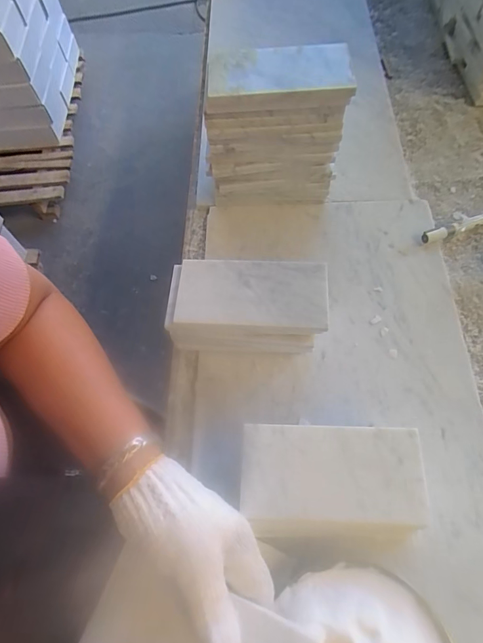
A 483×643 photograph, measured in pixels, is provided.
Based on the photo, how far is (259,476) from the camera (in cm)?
31.8

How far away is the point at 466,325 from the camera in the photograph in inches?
17.33

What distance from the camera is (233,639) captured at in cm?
23.2

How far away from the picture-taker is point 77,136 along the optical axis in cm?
148.7

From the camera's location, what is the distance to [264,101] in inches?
15.44

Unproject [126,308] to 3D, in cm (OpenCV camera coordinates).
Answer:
(-40.0, -4.5, 133.0)

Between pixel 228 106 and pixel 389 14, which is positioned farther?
pixel 389 14

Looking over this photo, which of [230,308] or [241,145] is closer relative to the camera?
[230,308]

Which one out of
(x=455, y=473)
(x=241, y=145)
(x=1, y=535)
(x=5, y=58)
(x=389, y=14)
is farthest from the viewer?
(x=5, y=58)

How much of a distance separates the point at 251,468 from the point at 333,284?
24.8 cm

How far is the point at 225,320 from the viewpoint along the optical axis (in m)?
0.373

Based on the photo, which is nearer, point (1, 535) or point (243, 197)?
point (1, 535)

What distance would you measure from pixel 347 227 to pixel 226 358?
244 mm

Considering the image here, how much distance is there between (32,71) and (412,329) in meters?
1.364

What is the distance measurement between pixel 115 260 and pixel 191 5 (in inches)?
37.61

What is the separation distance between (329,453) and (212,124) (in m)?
0.349

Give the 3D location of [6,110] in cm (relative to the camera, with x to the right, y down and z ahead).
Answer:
(-74.9, -67.3, 124.2)

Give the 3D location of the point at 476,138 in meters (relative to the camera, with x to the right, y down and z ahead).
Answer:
(0.362, -0.281, 0.583)

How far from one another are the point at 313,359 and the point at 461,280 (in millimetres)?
221

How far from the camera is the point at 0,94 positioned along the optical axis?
47.39 inches

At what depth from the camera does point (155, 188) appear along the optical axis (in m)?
1.464

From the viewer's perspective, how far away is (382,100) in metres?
0.615

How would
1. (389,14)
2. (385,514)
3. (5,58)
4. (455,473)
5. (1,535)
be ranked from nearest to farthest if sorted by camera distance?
1. (1,535)
2. (385,514)
3. (455,473)
4. (389,14)
5. (5,58)
